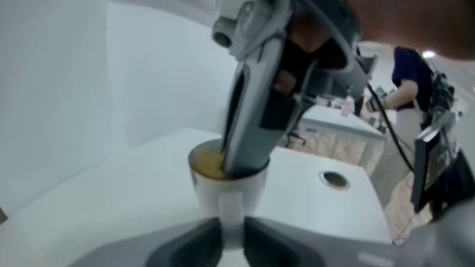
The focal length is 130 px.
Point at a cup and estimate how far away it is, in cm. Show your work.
Pixel: (214, 198)
Edge pixels: (192, 178), (265, 178)
Size in pixels = 265 - 192 = 73 px
Actual size ≈ 6.1 cm
Depth = focal length · actual size / size in pixels = 130 · 6.1 / 73 = 10.9 cm
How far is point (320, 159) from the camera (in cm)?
31.8
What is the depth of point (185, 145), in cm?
39.1
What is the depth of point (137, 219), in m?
0.16
